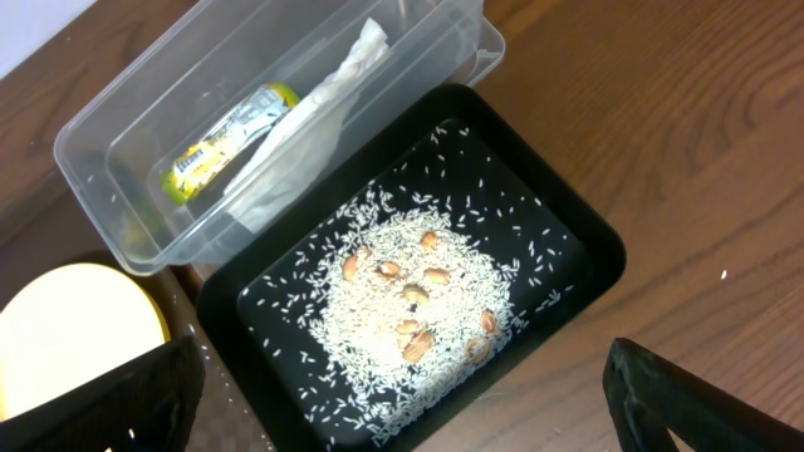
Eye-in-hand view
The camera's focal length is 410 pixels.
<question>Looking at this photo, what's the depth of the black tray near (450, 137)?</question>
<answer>approx. 33.6 cm</answer>
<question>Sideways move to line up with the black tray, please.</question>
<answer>right: 4.1 cm</answer>
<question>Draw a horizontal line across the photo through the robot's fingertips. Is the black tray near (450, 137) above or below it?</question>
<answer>above</answer>
